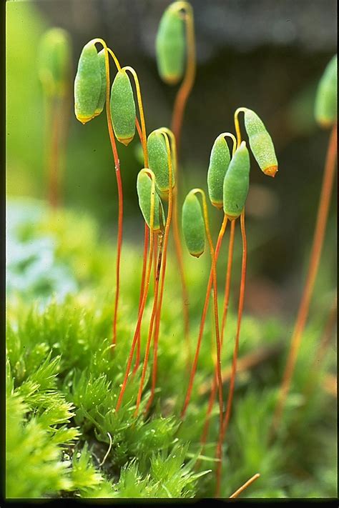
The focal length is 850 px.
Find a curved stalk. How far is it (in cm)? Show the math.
Position in the image: (116, 175)
Edges: (101, 40), (114, 342)
Apparent size = √((114 − 101)² + (342 − 40)²) = 302 px
Real size ≈ 1.5 cm
Distance from the camera = focal length × real size ÷ apparent size = 850 × 1.5 ÷ 302 = 4.2 cm
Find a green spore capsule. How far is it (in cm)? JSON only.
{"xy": [87, 83], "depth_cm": 4.0}
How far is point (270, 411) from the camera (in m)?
0.055
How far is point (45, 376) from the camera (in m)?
0.043
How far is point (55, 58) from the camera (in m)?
0.057
